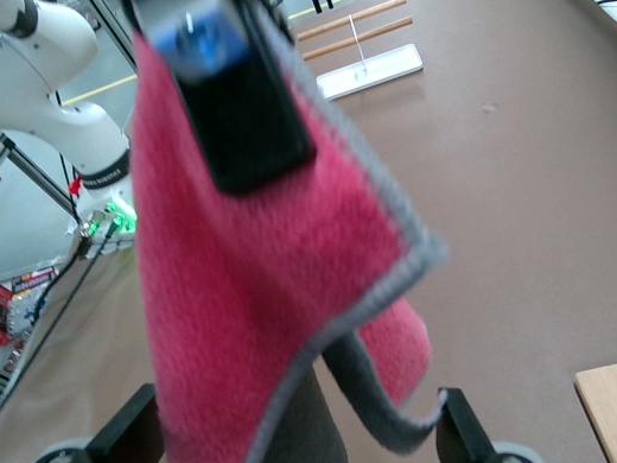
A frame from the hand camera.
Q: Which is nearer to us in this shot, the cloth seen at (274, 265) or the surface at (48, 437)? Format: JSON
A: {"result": "cloth seen at (274, 265)"}
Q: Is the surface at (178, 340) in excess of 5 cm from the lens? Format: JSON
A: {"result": true}
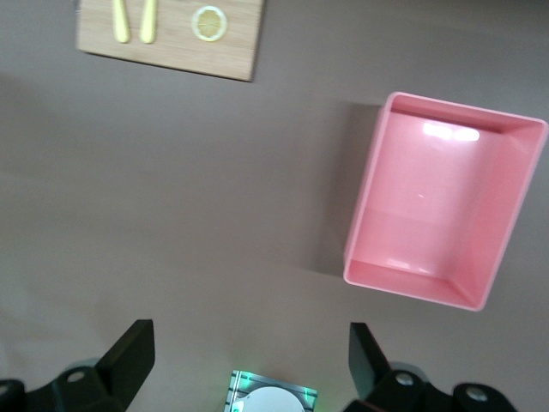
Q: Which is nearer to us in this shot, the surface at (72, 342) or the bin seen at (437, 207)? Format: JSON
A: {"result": "bin seen at (437, 207)"}
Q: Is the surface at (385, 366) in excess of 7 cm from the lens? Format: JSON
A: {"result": true}
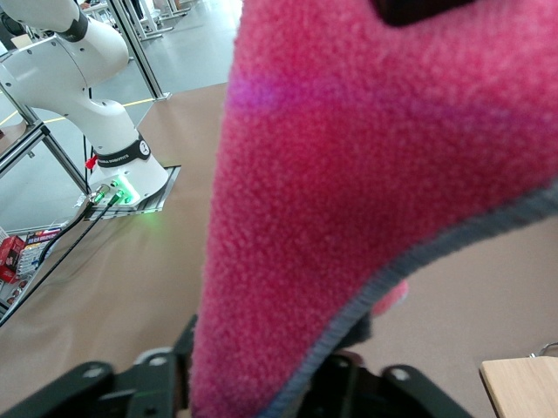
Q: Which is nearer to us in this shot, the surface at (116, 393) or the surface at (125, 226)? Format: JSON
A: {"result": "surface at (116, 393)"}
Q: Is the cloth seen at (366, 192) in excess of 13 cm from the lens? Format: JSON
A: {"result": false}
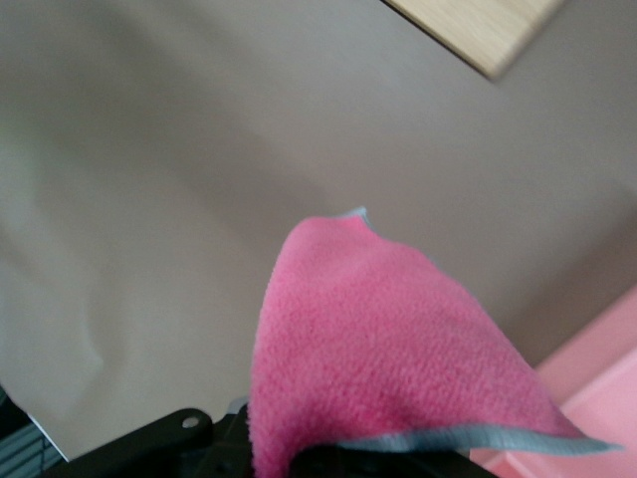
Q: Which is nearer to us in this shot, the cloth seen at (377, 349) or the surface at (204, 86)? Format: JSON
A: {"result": "cloth seen at (377, 349)"}
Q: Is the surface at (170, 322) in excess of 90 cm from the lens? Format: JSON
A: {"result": false}
